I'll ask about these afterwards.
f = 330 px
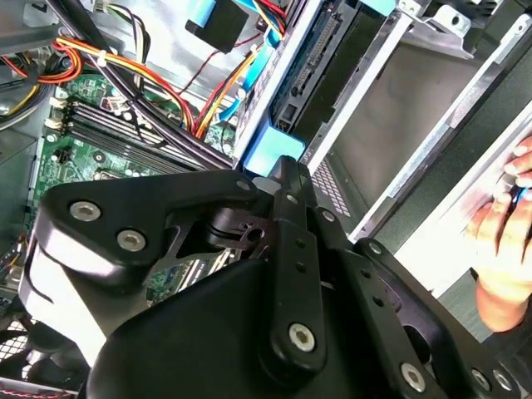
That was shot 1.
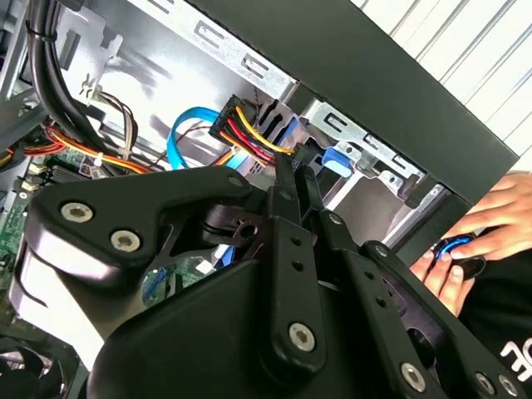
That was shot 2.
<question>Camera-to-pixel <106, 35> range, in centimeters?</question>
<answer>22.2</answer>
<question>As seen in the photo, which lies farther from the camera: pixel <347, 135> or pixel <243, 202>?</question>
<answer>pixel <347, 135></answer>
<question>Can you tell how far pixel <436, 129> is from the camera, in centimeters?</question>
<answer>16.5</answer>
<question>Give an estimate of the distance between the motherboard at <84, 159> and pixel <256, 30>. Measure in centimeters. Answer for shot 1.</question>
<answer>20.1</answer>
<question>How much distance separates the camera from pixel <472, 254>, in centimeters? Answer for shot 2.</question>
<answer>40.3</answer>
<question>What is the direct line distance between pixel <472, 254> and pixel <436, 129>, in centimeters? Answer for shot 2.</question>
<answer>31.1</answer>
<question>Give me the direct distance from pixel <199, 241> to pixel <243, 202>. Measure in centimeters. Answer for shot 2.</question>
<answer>2.0</answer>
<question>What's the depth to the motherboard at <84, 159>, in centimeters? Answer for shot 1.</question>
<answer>31.5</answer>
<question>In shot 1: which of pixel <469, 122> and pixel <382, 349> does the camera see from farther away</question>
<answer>pixel <469, 122></answer>
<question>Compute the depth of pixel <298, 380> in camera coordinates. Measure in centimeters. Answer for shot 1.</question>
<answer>6.0</answer>
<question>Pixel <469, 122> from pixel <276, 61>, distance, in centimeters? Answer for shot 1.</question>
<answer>10.0</answer>
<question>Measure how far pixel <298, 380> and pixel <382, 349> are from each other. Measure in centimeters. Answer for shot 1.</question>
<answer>2.2</answer>
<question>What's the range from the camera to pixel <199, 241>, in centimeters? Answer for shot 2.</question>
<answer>11.0</answer>
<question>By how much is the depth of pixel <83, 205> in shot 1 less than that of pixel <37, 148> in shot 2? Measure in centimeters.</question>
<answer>19.6</answer>
